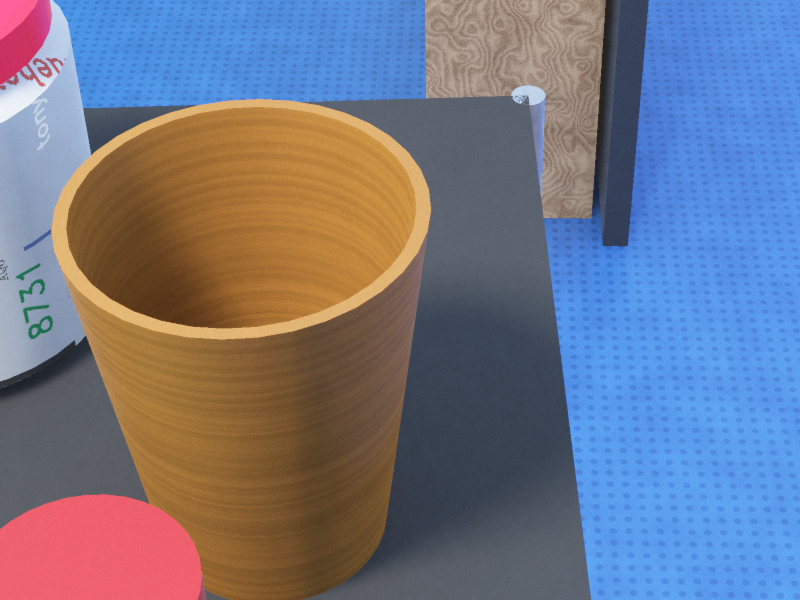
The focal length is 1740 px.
Prompt: Q: distance between the cup located at (266,399) and point (355,75)?
[A] 102 inches
[B] 11 inches
[C] 49 inches
[D] 23 inches
Response: [A]

Prompt: Order point (338,518) and point (355,75) by distance to the camera: which is closest?
[A] point (355,75)
[B] point (338,518)
Response: [B]

Prompt: How far are point (77,6) and point (101,135) from each other?
[A] 104 inches
[B] 177 inches
Response: [A]

Prompt: How far is the cup located at (266,399) from where the picture was taken?
[A] 7 inches
[B] 14 inches
Response: [B]

Prompt: What's the range from the camera to point (473,207)?
[A] 6 inches
[B] 11 inches
[C] 20 inches
[D] 3 inches
Response: [C]

Prompt: From the camera, how far is point (101,135)?
[A] 10 inches
[B] 5 inches
[C] 2 inches
[D] 21 inches
Response: [D]

Prompt: How far is point (473,207) located from point (338,518)?
[A] 58 inches
[B] 27 inches
[C] 6 inches
[D] 13 inches
Response: [C]

